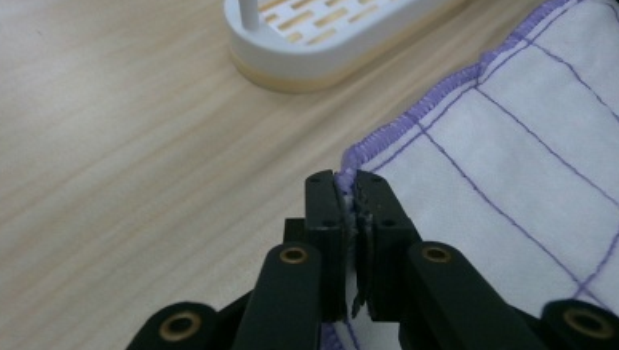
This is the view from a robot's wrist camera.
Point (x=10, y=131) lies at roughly 14.9 centimeters from the camera.
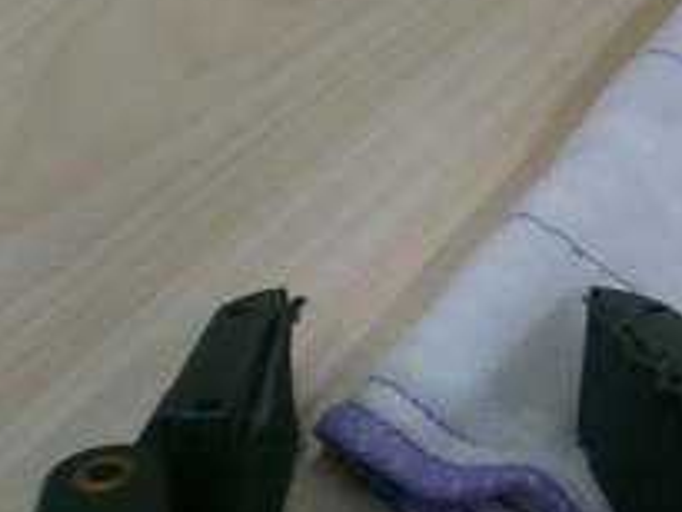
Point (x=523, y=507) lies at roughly 9.2 centimeters from the camera.
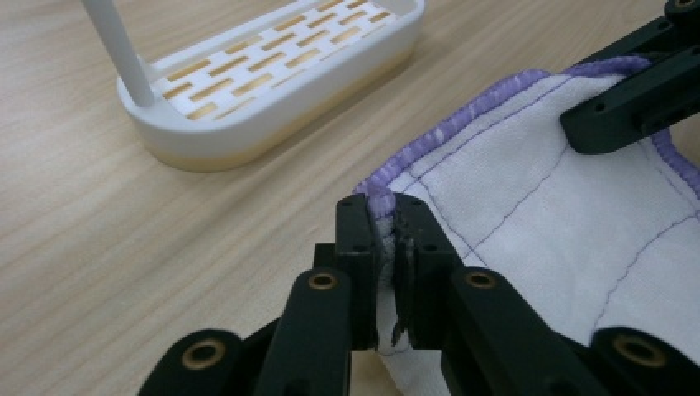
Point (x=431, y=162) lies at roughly 11.3 centimeters from the camera.
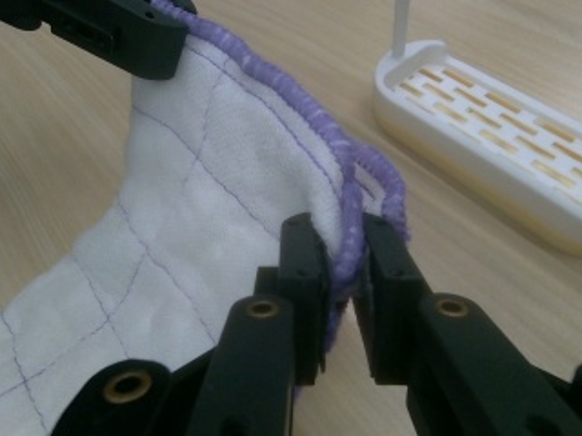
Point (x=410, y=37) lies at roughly 28.8 centimeters from the camera.
